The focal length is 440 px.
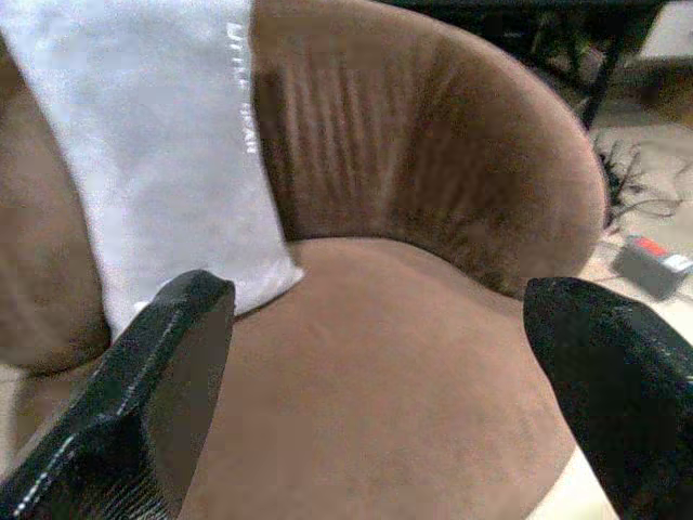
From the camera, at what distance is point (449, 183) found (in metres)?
0.684

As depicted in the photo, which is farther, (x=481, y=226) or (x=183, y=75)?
(x=481, y=226)

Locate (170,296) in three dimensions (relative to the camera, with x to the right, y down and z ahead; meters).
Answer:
(-0.033, 0.007, 0.081)

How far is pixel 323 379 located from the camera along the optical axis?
526mm

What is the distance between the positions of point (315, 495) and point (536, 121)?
21.66 inches

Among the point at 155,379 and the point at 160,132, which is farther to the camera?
the point at 160,132

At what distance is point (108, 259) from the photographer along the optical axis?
493mm

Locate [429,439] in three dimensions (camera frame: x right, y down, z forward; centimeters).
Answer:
(9.3, 20.6, 49.1)

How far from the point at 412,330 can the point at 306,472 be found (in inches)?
9.20

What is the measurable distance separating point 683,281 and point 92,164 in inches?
58.94

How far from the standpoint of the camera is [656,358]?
2.55 inches

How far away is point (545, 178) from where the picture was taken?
59.8cm

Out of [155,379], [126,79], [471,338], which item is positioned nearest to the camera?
[155,379]

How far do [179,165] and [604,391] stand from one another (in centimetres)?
48.3

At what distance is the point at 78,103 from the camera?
43.4 cm

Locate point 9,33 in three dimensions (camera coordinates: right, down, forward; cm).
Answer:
(-31.7, -21.1, 40.9)

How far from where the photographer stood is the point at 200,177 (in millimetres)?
498

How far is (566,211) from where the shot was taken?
595 mm

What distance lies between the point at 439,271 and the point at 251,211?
0.344 metres

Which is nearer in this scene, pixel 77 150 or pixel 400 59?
pixel 77 150

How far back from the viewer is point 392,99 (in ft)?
2.229

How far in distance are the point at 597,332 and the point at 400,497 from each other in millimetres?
444

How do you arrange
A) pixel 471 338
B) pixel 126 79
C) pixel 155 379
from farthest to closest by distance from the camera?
pixel 471 338, pixel 126 79, pixel 155 379
